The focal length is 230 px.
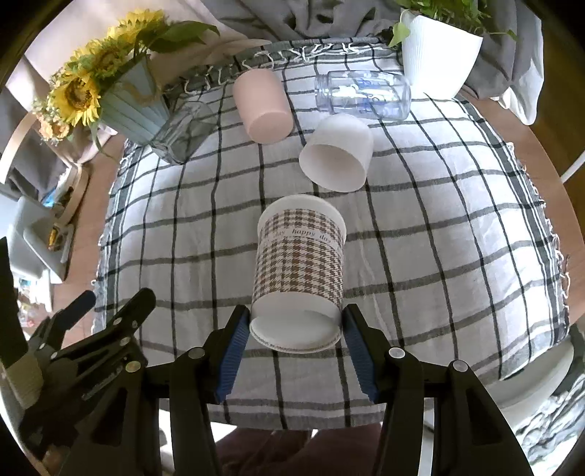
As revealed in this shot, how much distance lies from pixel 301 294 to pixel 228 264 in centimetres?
14.1

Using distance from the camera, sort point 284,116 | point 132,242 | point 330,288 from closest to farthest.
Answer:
point 330,288, point 284,116, point 132,242

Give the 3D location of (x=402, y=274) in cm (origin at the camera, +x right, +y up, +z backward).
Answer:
(10.1, -2.2, -19.6)

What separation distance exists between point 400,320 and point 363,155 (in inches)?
6.05

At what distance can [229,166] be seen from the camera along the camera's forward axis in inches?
10.64

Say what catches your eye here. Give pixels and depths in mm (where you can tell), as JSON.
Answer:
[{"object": "checked cloth", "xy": [456, 256], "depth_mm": 189}, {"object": "houndstooth paper cup", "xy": [300, 264], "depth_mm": 116}, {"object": "clear plastic jar", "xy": [361, 95]}, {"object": "white cup", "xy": [336, 157], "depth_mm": 188}, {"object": "sunflower pot", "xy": [128, 106], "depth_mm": 237}, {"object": "white plant pot", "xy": [434, 59]}]

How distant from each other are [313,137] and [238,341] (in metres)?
0.184

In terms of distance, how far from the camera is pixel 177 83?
1.120 ft

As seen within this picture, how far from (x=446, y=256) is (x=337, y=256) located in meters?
0.144

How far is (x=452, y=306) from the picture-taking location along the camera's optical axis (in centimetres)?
17.6

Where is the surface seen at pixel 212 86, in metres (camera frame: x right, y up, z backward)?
(-0.175, 0.350, -0.359)

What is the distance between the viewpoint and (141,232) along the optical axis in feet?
0.869

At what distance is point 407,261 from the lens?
7.81 inches

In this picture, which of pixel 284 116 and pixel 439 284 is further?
pixel 284 116

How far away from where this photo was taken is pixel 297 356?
7.45 inches

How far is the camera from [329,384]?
0.176 metres

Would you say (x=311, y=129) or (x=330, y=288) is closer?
(x=330, y=288)

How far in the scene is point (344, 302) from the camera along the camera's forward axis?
19.8 centimetres
